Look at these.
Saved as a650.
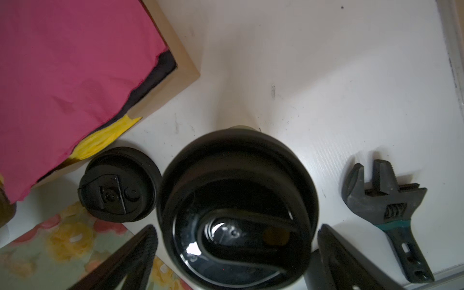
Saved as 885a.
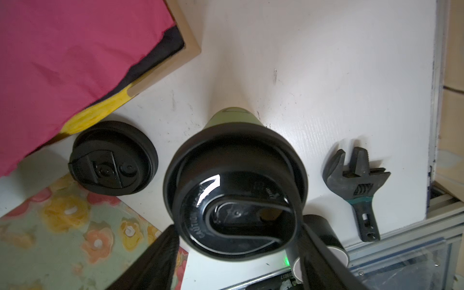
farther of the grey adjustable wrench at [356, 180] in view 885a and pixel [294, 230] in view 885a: the grey adjustable wrench at [356, 180] in view 885a
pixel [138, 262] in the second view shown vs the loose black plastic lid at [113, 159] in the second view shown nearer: pixel [138, 262] in the second view shown
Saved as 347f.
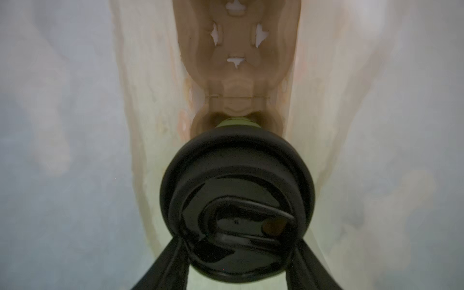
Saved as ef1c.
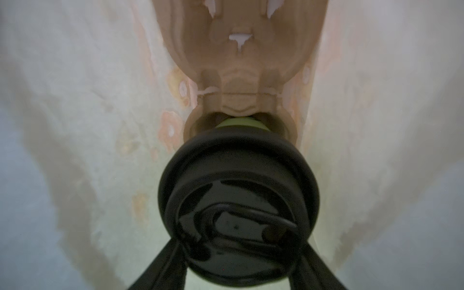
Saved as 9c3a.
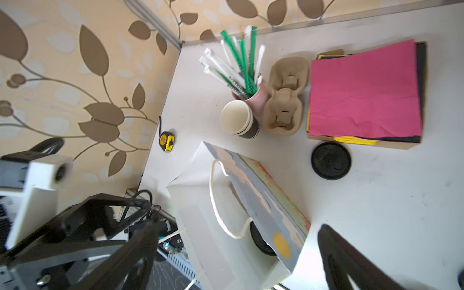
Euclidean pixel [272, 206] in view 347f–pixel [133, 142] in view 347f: 225 millimetres
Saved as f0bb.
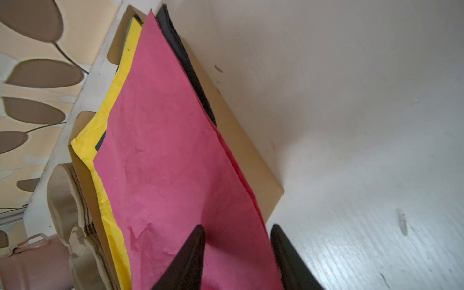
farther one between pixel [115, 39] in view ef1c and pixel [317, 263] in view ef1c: pixel [115, 39] in view ef1c
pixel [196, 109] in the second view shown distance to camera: 188 millimetres
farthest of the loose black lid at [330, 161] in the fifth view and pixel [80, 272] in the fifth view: the loose black lid at [330, 161] in the fifth view
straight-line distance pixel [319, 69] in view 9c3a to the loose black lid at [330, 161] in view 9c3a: 220 millimetres
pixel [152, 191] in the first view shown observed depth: 195 millimetres
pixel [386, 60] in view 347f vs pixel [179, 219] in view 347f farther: pixel [386, 60] in view 347f
